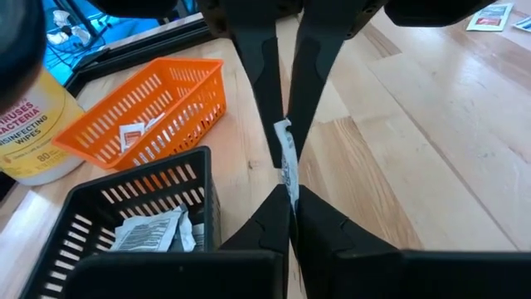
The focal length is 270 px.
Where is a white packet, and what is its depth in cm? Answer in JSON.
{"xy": [489, 19], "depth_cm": 30.6}
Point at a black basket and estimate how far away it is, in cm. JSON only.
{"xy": [146, 190], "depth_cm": 21.0}
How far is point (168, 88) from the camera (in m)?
0.350
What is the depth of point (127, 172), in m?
0.200
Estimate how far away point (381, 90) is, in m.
0.273
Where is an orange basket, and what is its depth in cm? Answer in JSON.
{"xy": [176, 87], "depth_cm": 35.0}
